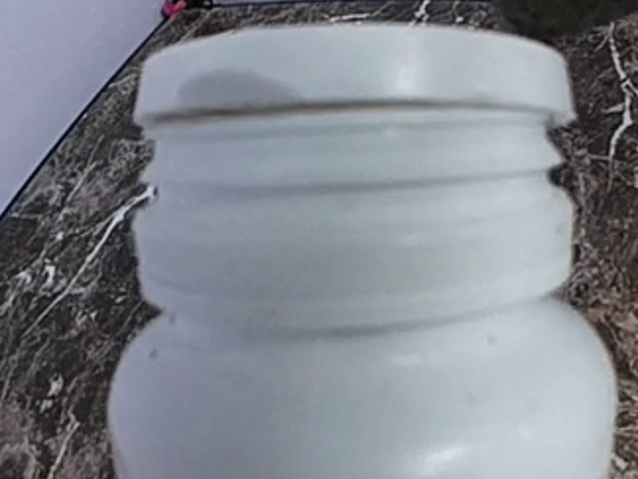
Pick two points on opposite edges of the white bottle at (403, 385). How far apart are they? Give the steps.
Actual size ≈ 4.7 cm
Edges: (113, 385), (615, 385)
Apparent size = 615 - 113 = 502 px
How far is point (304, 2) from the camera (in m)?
0.650
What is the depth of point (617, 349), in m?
0.341
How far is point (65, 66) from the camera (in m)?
0.617
